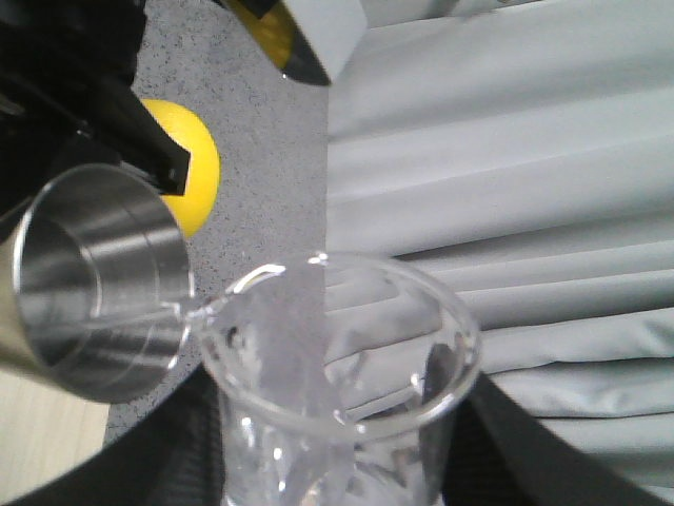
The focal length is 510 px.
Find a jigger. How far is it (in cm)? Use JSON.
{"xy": [101, 279], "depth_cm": 12.6}
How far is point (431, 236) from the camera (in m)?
0.63
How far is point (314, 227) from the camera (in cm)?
64.5
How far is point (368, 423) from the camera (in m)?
0.08
